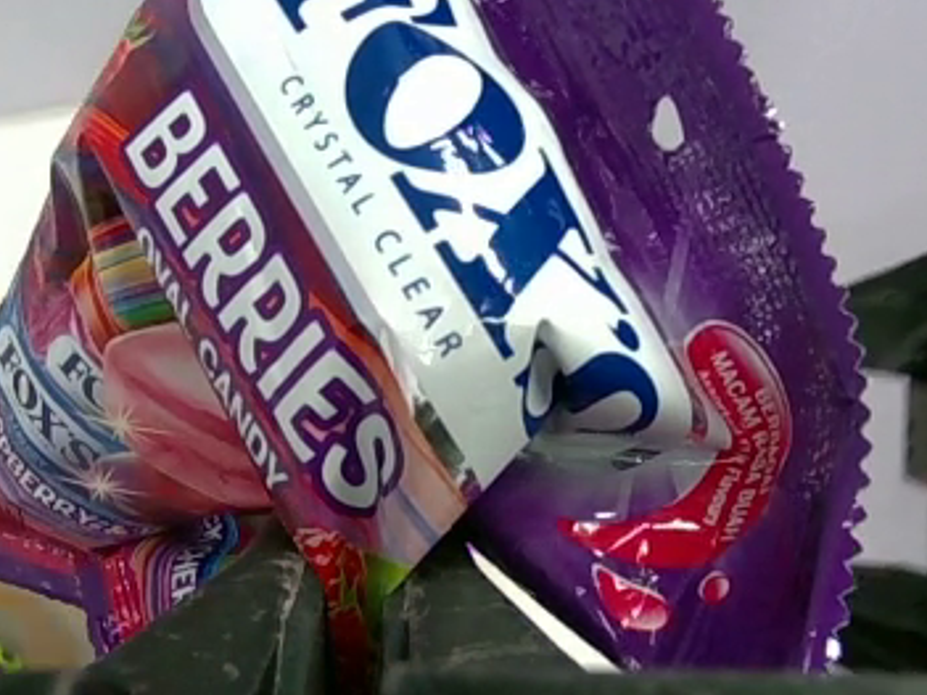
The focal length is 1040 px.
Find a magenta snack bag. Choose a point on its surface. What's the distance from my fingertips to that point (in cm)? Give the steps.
Where the fingertips would meet: pixel (373, 504), depth ≈ 14.9 cm
Magenta snack bag: pixel (426, 231), depth ≈ 10.7 cm
Forward = object depth − fingertip depth = 10.7 − 14.9 = -4.2 cm
Right of the fingertips ≈ 0.7 cm
Down from the fingertips ≈ -3.3 cm
Straight-line distance = √(forward² + right² + down²) = √((-4.2)² + 0.7² + (-3.3)²) = 5.4 cm
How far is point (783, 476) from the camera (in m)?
0.106
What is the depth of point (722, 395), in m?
0.110
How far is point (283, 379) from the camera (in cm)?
11.0
